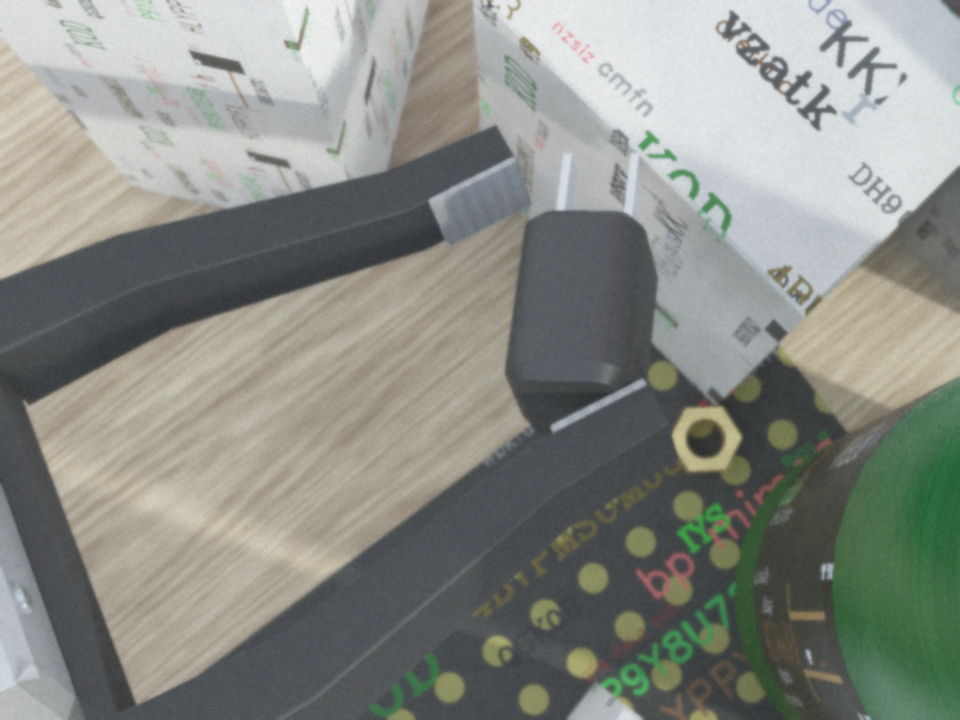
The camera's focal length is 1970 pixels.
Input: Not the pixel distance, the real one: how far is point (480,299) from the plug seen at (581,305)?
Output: Straight line: 18.3 centimetres.
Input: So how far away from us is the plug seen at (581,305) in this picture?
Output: About 34.0 centimetres.
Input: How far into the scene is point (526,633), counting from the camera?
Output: Depth: 51.0 centimetres.
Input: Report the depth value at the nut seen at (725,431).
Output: Depth: 50.8 centimetres.
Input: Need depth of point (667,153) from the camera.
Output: About 36.5 centimetres from the camera.
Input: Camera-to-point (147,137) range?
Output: Roughly 45.5 centimetres.
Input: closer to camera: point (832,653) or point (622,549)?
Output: That would be point (832,653).
